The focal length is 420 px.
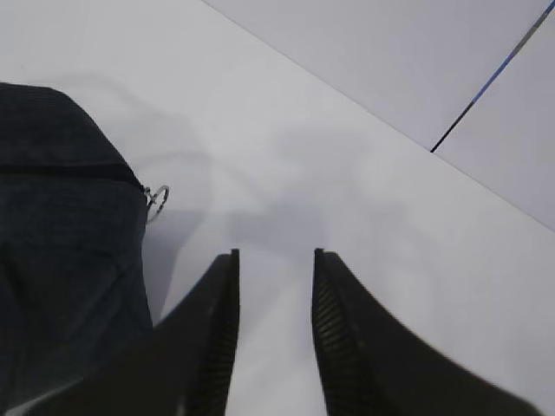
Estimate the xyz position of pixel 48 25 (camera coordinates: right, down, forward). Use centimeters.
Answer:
(-27.0, -19.5, 50.1)

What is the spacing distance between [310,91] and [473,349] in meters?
0.334

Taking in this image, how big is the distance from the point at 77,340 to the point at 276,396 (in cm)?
16.3

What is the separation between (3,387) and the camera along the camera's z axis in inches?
8.17

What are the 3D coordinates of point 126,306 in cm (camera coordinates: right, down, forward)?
(-9.7, 7.3, 27.2)

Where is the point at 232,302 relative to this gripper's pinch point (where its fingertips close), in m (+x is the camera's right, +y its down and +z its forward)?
(-0.010, 0.001, -0.019)

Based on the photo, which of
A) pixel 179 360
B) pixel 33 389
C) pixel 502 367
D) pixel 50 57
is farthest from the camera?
pixel 50 57

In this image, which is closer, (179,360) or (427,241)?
(179,360)

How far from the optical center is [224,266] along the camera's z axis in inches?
4.16

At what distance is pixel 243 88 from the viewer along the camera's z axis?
51.0 centimetres

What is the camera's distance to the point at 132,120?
17.68 inches

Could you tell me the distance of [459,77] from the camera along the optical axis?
0.437 m

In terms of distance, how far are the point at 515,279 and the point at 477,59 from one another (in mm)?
223

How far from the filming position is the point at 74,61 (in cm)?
47.8

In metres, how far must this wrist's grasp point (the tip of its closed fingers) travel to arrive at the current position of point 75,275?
0.118

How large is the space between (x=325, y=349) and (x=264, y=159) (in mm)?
361

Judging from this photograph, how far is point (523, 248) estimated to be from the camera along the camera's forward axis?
1.507ft

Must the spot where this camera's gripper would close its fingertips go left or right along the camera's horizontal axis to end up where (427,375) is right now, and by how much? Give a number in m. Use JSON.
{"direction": "right", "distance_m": 0.024}

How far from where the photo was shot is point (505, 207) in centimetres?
48.8

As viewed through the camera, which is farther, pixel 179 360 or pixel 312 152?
pixel 312 152

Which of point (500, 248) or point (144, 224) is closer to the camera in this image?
point (144, 224)

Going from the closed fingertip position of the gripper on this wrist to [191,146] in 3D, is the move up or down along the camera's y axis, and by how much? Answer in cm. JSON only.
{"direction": "up", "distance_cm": 7.4}

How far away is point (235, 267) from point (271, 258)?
285 millimetres

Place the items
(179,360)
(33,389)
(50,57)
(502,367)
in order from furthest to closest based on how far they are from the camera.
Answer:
(50,57) → (502,367) → (33,389) → (179,360)

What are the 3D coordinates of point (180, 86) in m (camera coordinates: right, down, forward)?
(-0.114, -0.122, 0.492)

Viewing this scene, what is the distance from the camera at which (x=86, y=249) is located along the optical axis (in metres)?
0.193

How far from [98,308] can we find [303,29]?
40.6 centimetres
